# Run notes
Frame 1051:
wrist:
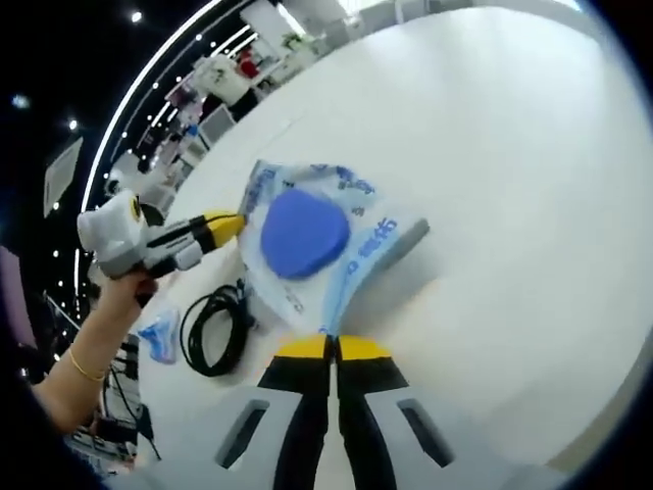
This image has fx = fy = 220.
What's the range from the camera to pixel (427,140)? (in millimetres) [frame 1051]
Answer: around 182 mm
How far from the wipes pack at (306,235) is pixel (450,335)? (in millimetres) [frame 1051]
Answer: around 122 mm
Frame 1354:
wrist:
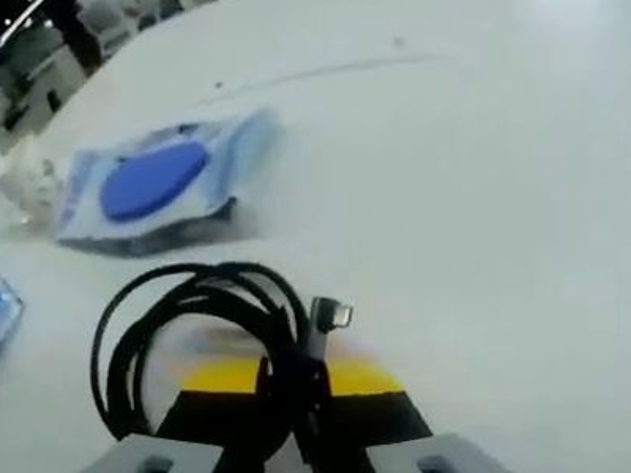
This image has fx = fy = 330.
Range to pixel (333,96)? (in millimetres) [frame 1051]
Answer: around 363 mm
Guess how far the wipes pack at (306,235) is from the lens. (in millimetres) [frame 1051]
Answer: around 164 mm
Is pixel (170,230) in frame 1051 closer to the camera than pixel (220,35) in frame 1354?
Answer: yes
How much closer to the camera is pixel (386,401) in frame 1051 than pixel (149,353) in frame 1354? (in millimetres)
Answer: 102 mm
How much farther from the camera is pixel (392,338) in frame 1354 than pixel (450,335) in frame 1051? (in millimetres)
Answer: 31 mm
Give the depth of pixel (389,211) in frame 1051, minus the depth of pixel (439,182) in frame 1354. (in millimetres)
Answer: -42 mm
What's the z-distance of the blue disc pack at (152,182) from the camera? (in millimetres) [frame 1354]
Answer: around 228 mm
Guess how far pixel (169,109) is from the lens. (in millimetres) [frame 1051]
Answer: around 3425 mm
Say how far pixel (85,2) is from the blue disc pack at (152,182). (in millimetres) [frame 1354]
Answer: around 3009 mm
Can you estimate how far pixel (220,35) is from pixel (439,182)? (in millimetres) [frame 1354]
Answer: around 467 mm
